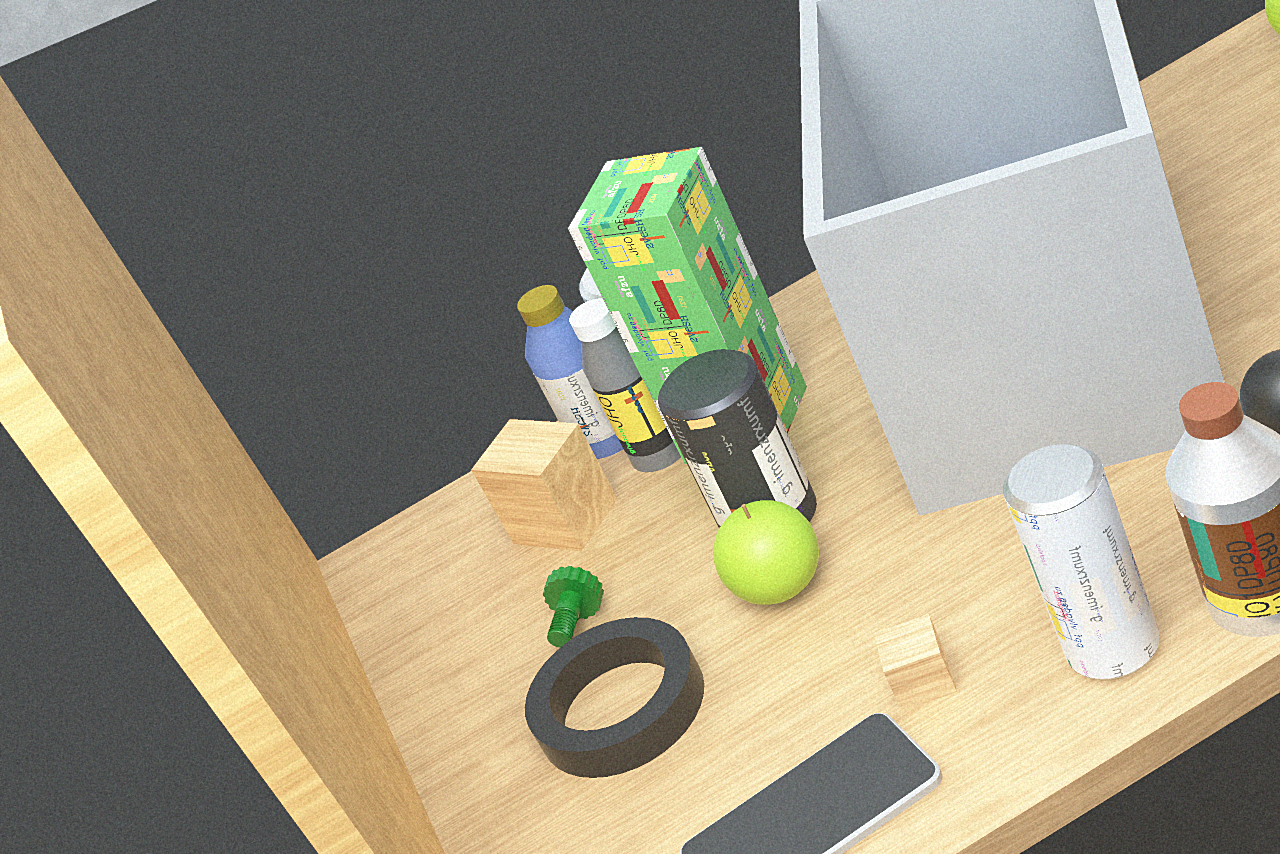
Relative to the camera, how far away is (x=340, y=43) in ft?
12.884

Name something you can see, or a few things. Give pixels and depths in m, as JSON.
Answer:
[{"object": "can", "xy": [733, 434], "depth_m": 1.270}]

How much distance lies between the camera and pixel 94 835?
2.372 meters

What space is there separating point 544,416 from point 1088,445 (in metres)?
1.474

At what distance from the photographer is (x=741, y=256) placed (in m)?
1.372

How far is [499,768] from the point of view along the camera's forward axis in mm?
1270

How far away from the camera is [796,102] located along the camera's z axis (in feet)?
10.035

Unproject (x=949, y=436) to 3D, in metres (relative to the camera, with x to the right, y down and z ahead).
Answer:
(0.189, 0.006, 1.258)

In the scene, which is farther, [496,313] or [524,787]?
[496,313]

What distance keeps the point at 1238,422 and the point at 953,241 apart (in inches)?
7.96

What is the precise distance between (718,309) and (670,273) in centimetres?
4.4

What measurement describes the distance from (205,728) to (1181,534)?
152.7 cm

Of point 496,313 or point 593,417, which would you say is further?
point 496,313

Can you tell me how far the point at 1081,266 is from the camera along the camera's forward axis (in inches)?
46.37

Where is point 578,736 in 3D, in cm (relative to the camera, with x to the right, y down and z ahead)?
(-3.7, 18.4, 122.8)

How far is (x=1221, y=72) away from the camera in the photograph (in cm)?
155.2

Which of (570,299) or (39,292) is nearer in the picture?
(39,292)

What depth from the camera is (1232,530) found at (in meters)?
1.069
